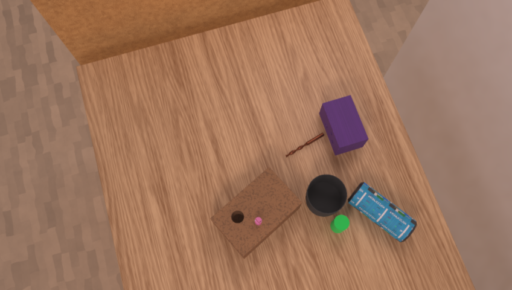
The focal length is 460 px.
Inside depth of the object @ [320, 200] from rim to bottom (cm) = 5
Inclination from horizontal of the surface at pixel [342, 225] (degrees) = 0
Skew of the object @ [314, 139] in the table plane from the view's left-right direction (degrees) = 31
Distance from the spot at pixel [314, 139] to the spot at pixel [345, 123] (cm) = 8
